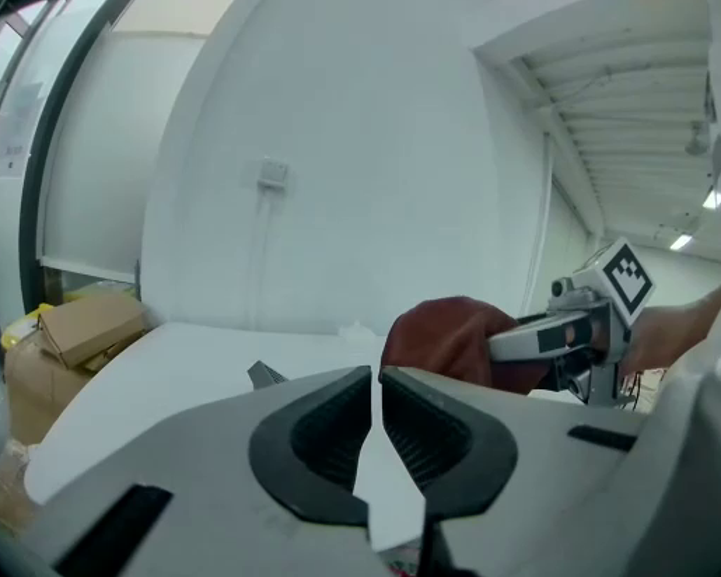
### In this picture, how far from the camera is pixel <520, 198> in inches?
46.9

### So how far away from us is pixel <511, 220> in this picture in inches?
46.9

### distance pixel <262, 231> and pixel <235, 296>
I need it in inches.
8.8

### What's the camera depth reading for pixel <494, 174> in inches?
39.5

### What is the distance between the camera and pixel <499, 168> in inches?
39.8

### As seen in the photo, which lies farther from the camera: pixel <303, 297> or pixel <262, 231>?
pixel <303, 297>

